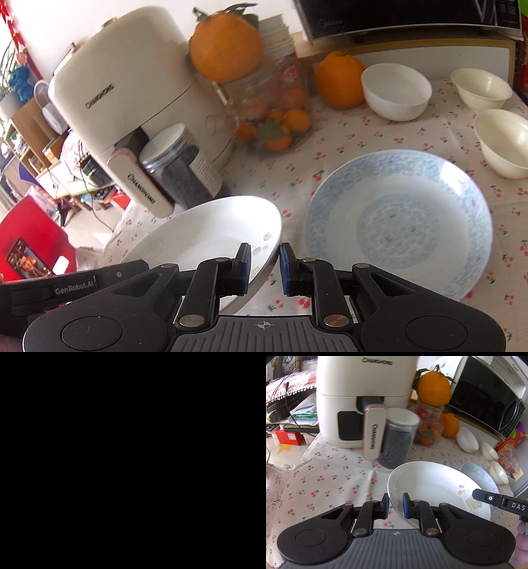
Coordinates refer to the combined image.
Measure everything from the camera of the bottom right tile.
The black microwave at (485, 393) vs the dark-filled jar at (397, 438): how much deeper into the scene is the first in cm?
~10.5cm

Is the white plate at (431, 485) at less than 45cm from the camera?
yes

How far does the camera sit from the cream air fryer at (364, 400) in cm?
~18.0cm

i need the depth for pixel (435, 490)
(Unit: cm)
~20.2cm

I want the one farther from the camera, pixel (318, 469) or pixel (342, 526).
pixel (318, 469)

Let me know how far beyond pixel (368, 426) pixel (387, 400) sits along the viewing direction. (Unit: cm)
~2.9cm

